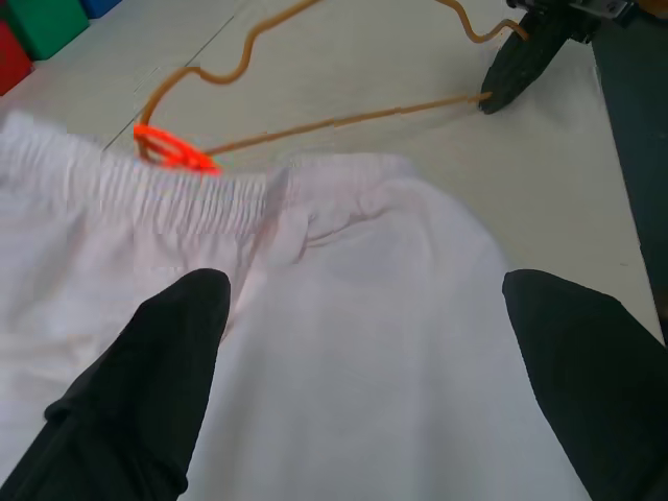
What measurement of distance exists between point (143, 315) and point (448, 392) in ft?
0.47

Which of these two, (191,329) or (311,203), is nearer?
(191,329)

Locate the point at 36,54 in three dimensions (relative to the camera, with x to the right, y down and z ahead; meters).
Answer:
(-0.344, -0.232, 0.471)

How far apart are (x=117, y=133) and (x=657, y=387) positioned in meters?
0.37

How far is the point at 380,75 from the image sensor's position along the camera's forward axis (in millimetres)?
366

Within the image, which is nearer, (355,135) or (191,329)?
(191,329)

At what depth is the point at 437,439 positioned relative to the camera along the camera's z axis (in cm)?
17.1

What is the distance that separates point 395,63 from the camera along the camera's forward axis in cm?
37.9

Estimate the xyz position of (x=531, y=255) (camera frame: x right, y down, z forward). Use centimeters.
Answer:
(10.6, 0.1, 22.0)

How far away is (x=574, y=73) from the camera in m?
0.34

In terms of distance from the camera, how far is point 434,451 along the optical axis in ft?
0.55

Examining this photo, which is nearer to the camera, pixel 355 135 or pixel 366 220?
pixel 366 220

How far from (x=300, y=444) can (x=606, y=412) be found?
0.13 m

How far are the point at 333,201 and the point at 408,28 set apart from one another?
0.963 ft

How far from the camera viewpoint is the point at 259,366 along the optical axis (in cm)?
18.7

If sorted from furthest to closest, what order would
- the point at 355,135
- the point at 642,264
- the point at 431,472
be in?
the point at 355,135, the point at 642,264, the point at 431,472

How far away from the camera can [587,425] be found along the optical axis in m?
0.07

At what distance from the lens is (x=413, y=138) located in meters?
0.30

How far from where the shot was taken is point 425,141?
295 mm

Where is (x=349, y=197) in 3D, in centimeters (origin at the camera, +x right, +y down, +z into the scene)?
(0.9, -3.1, 23.1)

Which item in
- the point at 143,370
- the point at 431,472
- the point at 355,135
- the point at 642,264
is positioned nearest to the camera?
the point at 143,370

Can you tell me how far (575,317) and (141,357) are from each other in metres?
0.07

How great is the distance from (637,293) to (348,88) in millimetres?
264
